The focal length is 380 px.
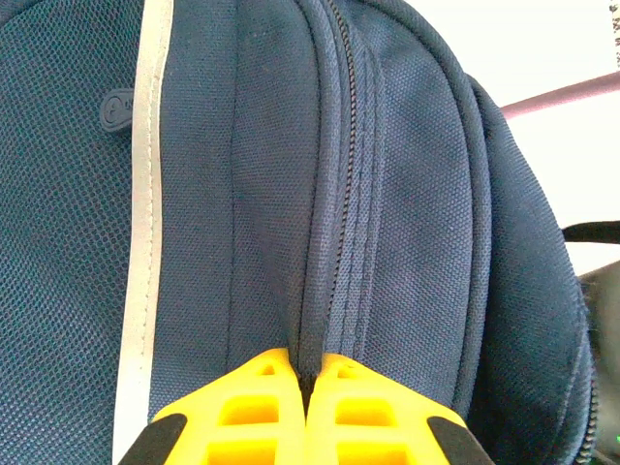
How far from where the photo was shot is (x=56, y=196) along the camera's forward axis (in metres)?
0.13

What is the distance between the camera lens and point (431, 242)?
10.1cm

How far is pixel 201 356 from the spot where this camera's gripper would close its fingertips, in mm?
35

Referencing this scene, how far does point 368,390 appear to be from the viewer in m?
0.07

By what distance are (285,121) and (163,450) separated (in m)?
0.07

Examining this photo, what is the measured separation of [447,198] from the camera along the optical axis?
0.10 m

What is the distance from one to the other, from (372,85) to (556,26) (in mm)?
620

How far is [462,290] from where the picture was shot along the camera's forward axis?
100 mm

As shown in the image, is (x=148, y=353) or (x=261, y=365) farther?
(x=148, y=353)

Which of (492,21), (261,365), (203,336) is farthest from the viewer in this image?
(492,21)

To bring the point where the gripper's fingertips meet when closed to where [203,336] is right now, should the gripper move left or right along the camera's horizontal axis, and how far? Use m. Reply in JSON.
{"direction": "left", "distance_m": 0.030}

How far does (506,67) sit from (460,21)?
8.8 cm

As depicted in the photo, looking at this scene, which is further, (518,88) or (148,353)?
(518,88)

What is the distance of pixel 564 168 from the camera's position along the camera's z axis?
530mm

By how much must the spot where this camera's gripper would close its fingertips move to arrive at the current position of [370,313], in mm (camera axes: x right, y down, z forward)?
(16, -15, 3)

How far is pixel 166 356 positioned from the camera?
0.11 m

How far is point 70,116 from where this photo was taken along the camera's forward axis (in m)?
0.13

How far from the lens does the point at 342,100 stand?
0.09 meters

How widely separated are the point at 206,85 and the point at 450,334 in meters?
0.10

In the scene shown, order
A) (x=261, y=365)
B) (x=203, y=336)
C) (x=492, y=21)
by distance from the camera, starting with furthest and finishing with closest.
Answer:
(x=492, y=21)
(x=203, y=336)
(x=261, y=365)

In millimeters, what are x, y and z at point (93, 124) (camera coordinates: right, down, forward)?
(-72, -38, 130)

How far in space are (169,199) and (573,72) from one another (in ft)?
2.15

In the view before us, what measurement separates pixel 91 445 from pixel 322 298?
0.296 ft

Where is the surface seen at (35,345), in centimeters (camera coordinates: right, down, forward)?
(-8.6, 3.5, 12.0)

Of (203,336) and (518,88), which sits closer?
(203,336)

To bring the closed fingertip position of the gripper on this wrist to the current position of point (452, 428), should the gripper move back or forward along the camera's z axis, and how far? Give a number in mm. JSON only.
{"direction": "back", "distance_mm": 34}

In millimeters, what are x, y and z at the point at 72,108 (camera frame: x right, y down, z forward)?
(-81, -45, 132)
